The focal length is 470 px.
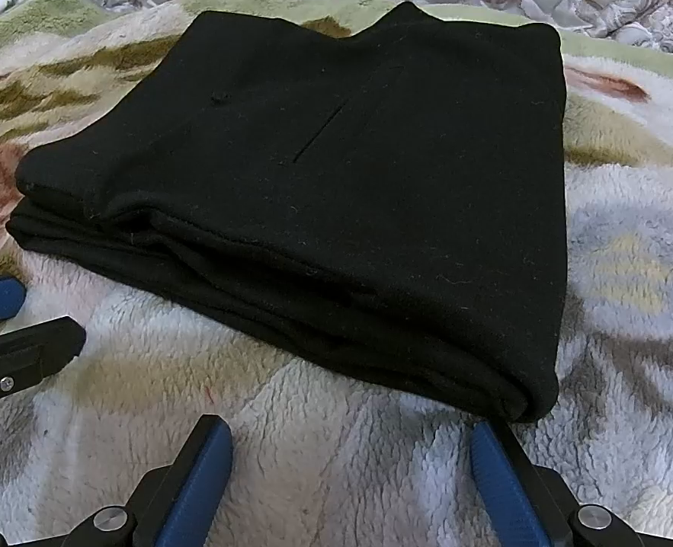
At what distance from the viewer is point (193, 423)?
0.396 feet

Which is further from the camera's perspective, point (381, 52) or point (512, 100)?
point (381, 52)

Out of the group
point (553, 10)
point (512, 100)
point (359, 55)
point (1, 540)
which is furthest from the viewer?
point (553, 10)

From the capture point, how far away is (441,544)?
0.311 feet

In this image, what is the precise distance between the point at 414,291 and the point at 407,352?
1.8 cm

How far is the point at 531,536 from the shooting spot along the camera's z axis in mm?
69

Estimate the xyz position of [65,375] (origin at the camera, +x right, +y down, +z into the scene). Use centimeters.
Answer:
(-9.1, 3.2, 13.6)

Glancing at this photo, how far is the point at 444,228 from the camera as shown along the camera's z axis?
0.423ft

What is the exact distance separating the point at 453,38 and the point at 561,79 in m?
0.056

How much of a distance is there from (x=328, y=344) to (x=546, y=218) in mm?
77

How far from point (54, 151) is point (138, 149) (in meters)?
0.037

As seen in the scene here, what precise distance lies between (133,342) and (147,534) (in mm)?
83

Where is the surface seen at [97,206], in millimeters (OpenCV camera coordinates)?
(-79, -23, 141)

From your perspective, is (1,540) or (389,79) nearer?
(1,540)

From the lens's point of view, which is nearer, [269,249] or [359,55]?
[269,249]

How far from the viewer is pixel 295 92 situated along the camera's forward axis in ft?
0.638

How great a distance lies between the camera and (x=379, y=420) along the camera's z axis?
0.119m

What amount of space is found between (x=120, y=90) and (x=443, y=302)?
307 millimetres

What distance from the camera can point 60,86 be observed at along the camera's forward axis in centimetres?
29.3

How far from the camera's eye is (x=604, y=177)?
170mm

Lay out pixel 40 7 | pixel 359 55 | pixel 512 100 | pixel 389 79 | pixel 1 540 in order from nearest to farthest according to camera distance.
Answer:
pixel 1 540 → pixel 512 100 → pixel 389 79 → pixel 359 55 → pixel 40 7

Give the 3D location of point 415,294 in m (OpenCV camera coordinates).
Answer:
(0.017, 0.005, 0.102)

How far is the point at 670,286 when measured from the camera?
0.135 meters
